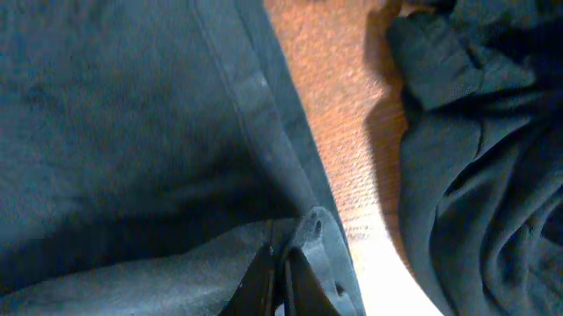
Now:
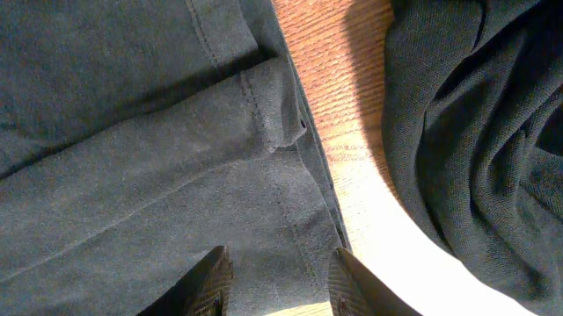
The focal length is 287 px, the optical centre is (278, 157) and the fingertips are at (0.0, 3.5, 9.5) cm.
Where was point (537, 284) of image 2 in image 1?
out of view
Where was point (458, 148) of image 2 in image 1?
[467, 239]
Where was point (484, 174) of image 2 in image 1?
[493, 262]
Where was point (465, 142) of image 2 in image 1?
[474, 234]
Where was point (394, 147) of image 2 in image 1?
[410, 234]
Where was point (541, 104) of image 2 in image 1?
[542, 203]
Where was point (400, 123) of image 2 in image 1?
[415, 214]
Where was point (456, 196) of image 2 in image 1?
[469, 280]
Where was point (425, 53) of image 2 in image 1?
[434, 160]
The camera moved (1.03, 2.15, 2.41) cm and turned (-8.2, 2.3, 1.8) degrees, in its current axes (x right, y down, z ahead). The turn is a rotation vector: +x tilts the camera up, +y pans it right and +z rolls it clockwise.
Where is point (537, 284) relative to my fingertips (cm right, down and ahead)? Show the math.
In image 1: out of view, so can't triangulate
Depth by eye ≈ 15.0 cm
Right of the camera ≈ 13.7 cm
Down from the camera ≈ 6.8 cm
Offset = (right, down, depth) − fingertips = (13.7, 6.8, 15.0) − (0.0, 3.5, 9.5) = (13.7, 3.3, 5.5) cm
Would closing now pinch that exact spot? no
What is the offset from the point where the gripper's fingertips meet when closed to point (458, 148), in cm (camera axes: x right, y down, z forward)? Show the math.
In image 1: (467, 239)
Lens distortion: small
With the camera's turn undone = (467, 239) rotated by (8.2, -2.3, -1.8) degrees = (448, 189)
Parallax in y = 189 − 148 = 41 px
Pixels from centre = 189 − 157 = 32 px
Depth = (focal length × move down − pixels from centre × move ahead) / parallax = (287 × 2.15 − 32 × 2.41) / 41 = (617.05 − 77.12) / 41 = 539.93 / 41 = 13.2 cm
Right of the camera = (x − centre x) × depth / focal length = (458 − 278) × 13.2 / 287 = 8.3 cm
Down from the camera = (y − centre y) × depth / focal length = (148 − 157) × 13.2 / 287 = -0.4 cm
Offset = (right, down, depth) − fingertips = (8.3, -0.4, 13.2) − (0.0, 3.5, 9.5) = (8.3, -3.9, 3.7) cm
Would closing now pinch that exact spot? no
